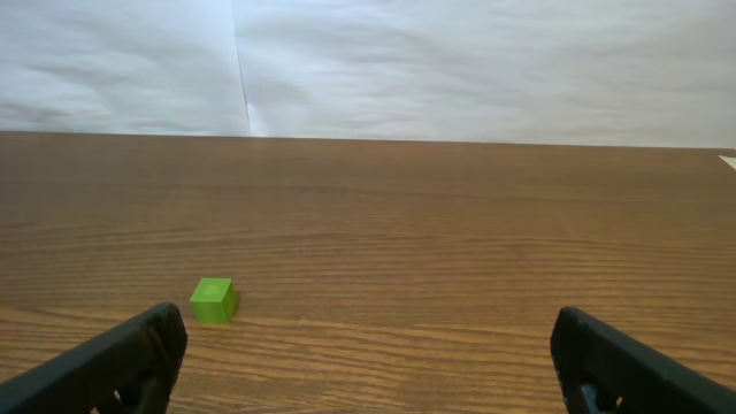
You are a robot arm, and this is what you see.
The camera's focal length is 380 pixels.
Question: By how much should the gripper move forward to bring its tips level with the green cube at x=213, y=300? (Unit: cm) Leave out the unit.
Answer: 15.1

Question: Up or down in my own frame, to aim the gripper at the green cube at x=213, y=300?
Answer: down

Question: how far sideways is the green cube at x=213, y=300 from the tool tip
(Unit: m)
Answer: left: 0.123

